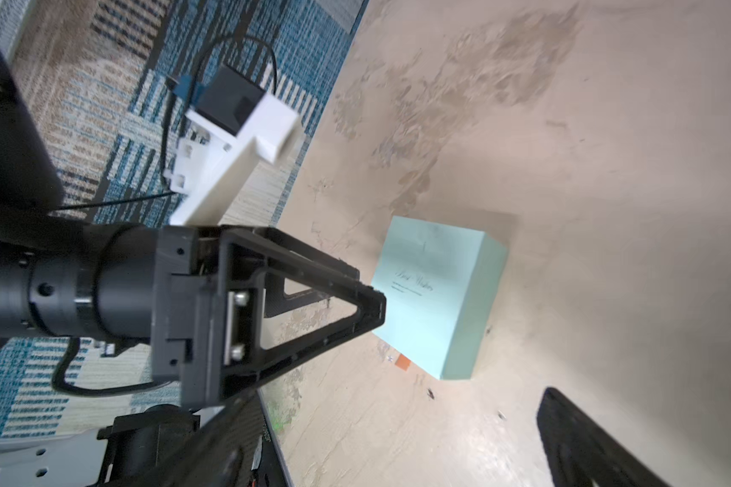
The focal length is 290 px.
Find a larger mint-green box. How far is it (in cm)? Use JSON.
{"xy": [440, 266], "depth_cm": 20.4}
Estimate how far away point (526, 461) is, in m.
0.165
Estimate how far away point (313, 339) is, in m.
0.139
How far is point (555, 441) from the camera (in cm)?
8.6
